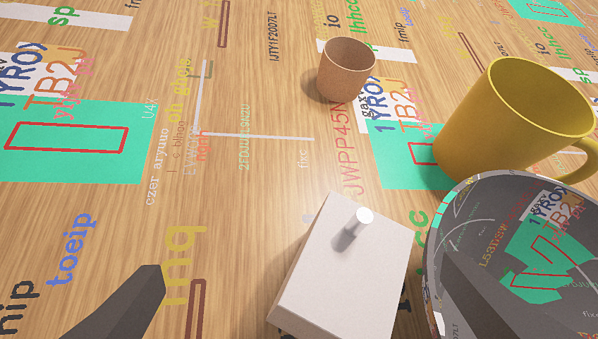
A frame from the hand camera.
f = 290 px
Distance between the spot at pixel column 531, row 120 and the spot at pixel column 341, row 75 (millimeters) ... 183 mm
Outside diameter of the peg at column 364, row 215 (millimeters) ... 9 mm
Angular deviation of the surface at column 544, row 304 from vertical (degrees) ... 41 deg
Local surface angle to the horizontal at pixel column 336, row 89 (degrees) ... 86 deg
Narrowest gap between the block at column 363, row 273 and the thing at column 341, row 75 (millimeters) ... 149 mm
